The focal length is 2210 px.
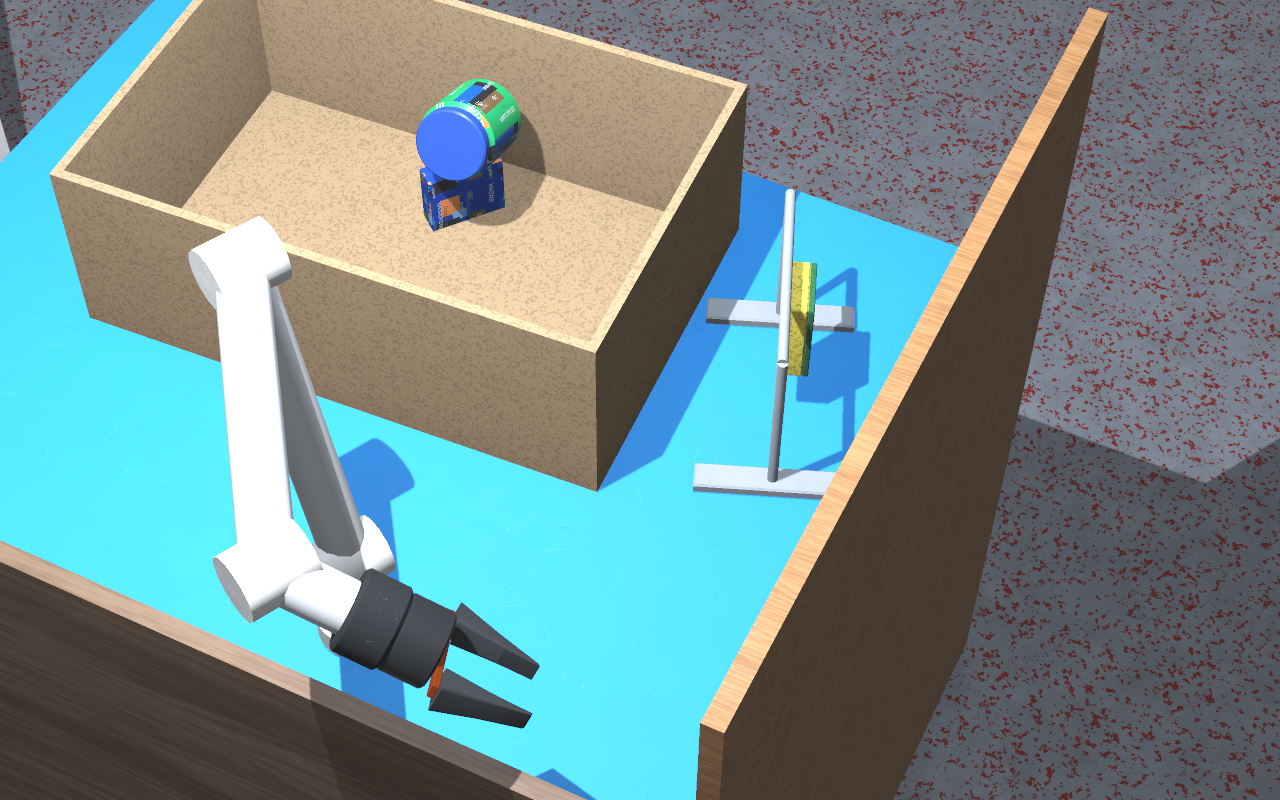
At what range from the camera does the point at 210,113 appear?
2.493 meters

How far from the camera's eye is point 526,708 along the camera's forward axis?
6.877 ft

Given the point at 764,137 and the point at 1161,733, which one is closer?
the point at 1161,733

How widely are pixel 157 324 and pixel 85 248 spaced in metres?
0.113

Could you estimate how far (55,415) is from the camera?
2.314m

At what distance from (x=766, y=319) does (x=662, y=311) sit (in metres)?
0.159

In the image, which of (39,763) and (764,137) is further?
(764,137)

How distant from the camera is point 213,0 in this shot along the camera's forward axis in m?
2.417

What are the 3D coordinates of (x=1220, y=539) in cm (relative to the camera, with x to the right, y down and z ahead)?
(82.8, 19.9, 315.7)

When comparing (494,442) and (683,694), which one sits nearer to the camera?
(683,694)

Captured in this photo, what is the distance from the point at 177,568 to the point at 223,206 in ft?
1.620

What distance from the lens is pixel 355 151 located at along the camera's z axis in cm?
255.8

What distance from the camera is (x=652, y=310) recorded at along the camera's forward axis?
7.343 feet

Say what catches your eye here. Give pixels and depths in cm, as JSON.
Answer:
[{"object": "sponge", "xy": [801, 317], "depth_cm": 219.9}, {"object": "box", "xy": [461, 196], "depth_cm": 245.8}]

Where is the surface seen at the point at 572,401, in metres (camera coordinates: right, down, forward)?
(-0.066, 0.001, 2.158)

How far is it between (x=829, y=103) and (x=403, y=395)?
5.343 ft

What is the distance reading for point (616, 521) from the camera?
2234mm

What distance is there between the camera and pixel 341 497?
200.7 centimetres
